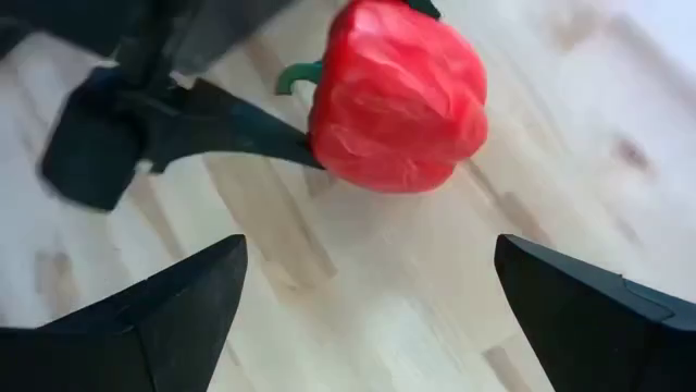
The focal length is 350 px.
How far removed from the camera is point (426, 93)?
5.15 inches

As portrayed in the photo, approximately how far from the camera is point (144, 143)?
126 mm

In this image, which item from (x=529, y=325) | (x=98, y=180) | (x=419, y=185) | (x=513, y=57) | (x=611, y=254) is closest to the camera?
(x=529, y=325)

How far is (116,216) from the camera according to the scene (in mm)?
267

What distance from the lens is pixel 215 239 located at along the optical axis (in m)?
0.244

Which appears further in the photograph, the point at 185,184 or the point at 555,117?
the point at 185,184

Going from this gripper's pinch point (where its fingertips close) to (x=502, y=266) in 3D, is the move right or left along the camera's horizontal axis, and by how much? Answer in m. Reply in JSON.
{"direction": "right", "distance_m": 0.036}

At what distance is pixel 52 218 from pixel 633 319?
1.187 feet

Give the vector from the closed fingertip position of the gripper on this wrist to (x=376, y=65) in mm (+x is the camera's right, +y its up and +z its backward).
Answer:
(1, 66, -18)

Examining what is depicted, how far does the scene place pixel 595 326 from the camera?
7.0 cm

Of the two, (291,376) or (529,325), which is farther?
(291,376)

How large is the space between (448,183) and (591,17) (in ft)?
0.416

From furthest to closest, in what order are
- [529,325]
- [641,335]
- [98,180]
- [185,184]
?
[185,184] → [98,180] → [529,325] → [641,335]

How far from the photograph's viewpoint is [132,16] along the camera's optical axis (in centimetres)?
10.6

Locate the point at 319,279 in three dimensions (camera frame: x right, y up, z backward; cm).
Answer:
(-1.7, -5.1, -22.2)

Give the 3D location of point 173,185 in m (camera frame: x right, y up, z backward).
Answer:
(-0.126, 0.009, -0.259)

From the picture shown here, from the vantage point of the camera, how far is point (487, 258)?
20.0cm

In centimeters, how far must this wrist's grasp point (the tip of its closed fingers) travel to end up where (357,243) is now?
11.1

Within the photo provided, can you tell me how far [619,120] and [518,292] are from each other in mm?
158

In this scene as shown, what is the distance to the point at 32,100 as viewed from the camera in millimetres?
308

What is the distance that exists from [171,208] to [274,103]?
4.19 inches

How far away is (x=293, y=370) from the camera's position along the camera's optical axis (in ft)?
0.714

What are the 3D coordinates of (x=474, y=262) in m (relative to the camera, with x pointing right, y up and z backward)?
(0.073, -0.037, -0.201)

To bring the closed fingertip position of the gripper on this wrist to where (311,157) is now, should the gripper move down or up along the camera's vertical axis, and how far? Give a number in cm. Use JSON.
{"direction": "up", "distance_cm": 3.7}

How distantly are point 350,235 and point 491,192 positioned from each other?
0.087 metres

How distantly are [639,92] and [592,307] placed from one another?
0.184m

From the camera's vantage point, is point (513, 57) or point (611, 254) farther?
point (513, 57)
